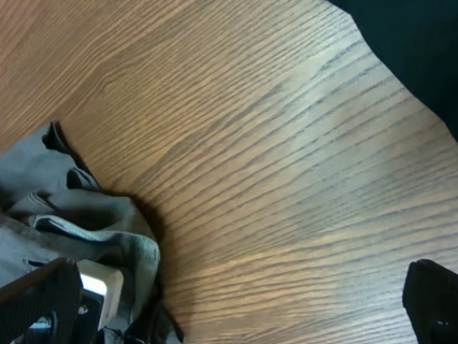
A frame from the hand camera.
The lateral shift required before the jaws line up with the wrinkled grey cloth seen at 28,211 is 9.9 in left.
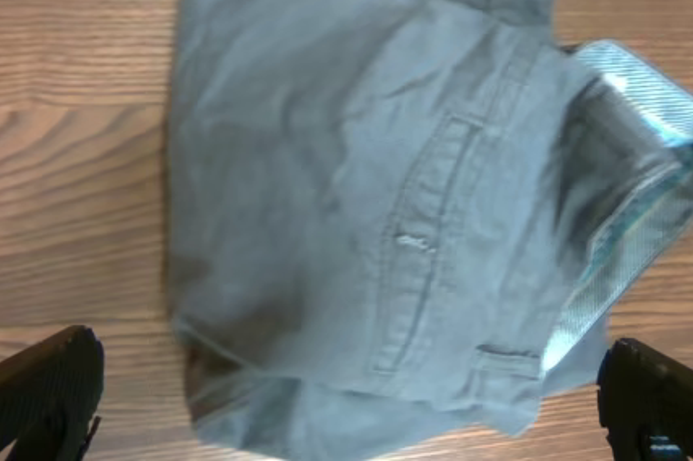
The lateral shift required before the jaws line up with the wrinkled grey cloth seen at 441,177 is 1.6 in right.
